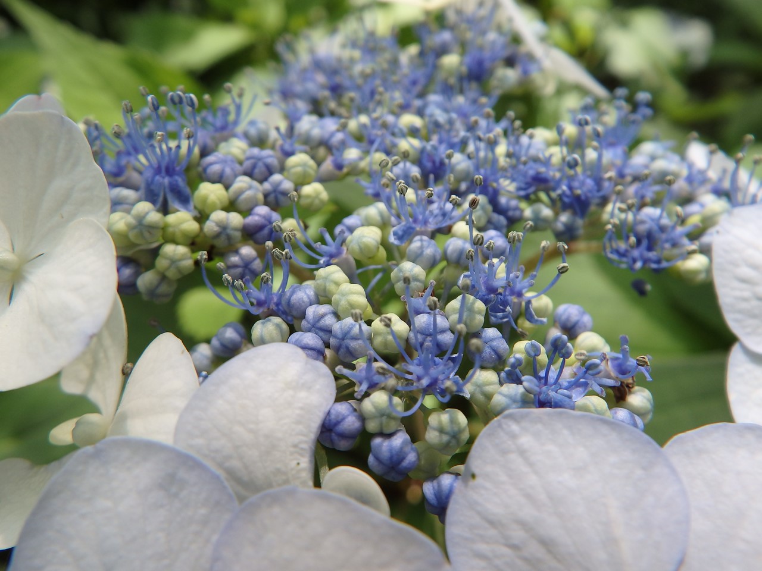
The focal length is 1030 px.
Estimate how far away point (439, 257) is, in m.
0.080
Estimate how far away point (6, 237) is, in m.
0.081
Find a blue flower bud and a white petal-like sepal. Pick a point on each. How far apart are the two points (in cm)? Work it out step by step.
Blue flower bud: at (392, 455), depth ~ 7.3 cm
White petal-like sepal: at (260, 418), depth ~ 7.1 cm
Difference in the image plane ~ 1.0 cm
Depth difference = 7.3 - 7.1 = 0.2 cm
Distance = sqrt(difference in the image plane**2 + depth difference**2) = sqrt(1.0**2 + 0.2**2) = 1.0 cm
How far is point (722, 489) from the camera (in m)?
0.071
